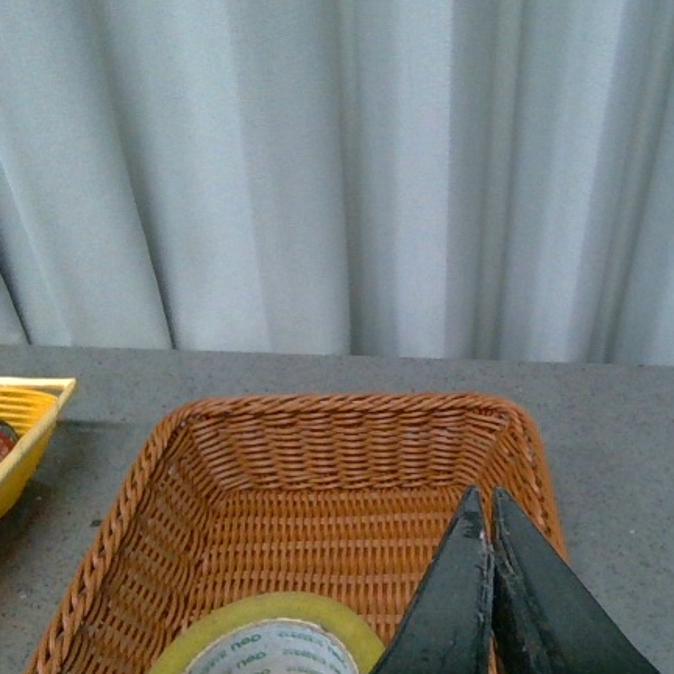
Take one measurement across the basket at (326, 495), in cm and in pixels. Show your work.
True span ≈ 26.3 cm
Edge pixels: (67, 592), (541, 444)
Span in the image = √((541 - 67)² + (592 - 444)²) = 497 px
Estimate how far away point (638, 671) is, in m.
0.063
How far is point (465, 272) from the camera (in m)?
0.560
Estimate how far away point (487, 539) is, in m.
0.084
